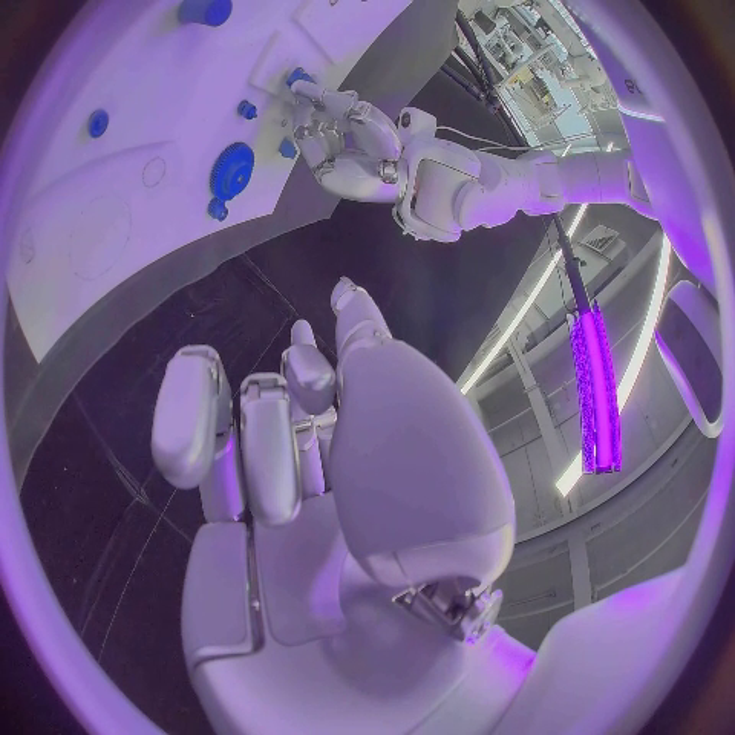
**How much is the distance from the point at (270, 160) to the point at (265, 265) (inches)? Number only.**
22.5

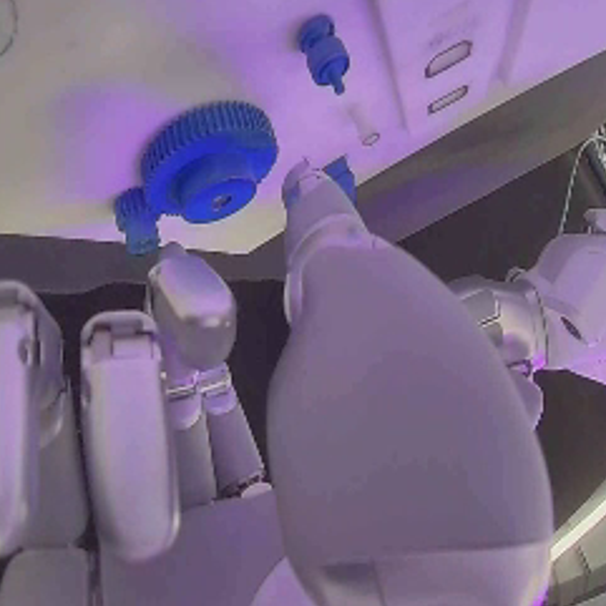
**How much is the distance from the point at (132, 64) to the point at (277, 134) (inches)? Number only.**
3.2

